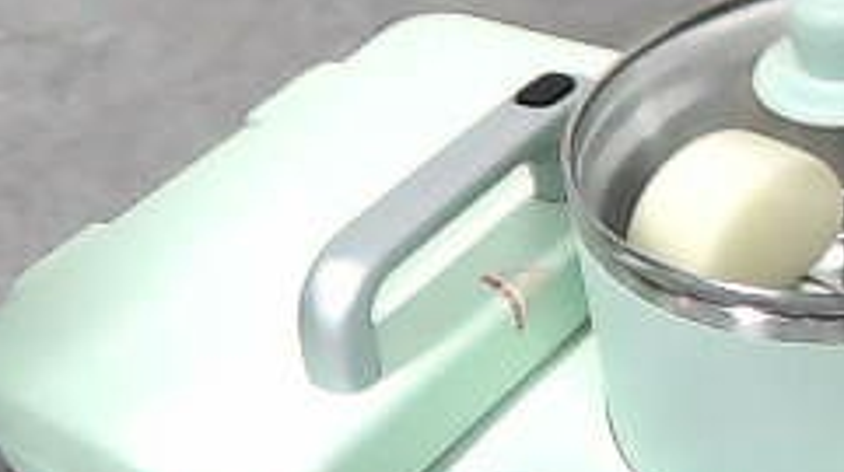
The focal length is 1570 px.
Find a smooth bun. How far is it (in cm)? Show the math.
Location: (733, 201)
Opposite edges: (653, 175), (827, 241)
Apparent size = sqrt((827 - 653)^2 + (241 - 175)^2) = 186 px
True size ≈ 5.5 cm
Depth = focal length * true size / apparent size = 1570 * 5.5 / 186 = 46.4 cm
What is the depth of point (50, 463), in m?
0.52
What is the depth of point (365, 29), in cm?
82.2
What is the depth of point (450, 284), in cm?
48.5
